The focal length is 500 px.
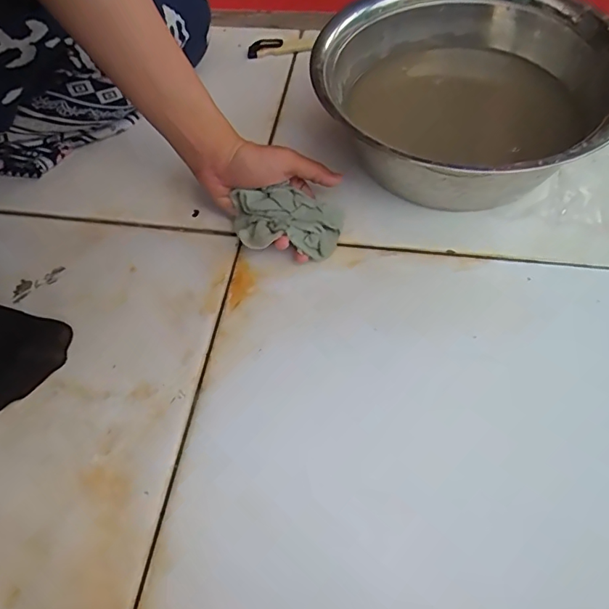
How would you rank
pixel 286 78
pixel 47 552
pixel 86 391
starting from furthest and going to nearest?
1. pixel 286 78
2. pixel 86 391
3. pixel 47 552

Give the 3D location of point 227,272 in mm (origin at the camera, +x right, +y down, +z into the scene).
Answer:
(-68, -28, 433)

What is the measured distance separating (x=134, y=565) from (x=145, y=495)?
1.64 inches

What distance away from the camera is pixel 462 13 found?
0.491 m

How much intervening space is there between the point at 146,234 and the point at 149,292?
66mm

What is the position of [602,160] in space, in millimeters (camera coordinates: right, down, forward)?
(274, -133, 452)

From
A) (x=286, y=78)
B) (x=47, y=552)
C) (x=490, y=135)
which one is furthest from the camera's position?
(x=286, y=78)

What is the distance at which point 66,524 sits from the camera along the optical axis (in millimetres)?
336

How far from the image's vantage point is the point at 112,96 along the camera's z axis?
1.578 ft

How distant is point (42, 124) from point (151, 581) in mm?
417

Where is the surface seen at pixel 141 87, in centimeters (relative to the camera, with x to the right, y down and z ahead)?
(-12.1, -16.1, 36.0)

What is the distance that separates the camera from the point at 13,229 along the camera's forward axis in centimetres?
50.3

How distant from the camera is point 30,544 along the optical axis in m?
0.333

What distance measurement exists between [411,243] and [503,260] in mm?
78

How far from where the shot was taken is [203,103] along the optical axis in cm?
38.4

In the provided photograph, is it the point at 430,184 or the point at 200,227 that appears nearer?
the point at 430,184

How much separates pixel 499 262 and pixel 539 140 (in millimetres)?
162

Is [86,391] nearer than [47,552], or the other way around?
[47,552]

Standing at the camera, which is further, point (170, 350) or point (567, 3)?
point (567, 3)

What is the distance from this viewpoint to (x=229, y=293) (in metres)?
0.422

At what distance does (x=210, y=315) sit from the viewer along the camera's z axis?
0.411 metres

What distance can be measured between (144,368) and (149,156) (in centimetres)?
23.4

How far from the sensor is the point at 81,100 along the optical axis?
1.546 feet
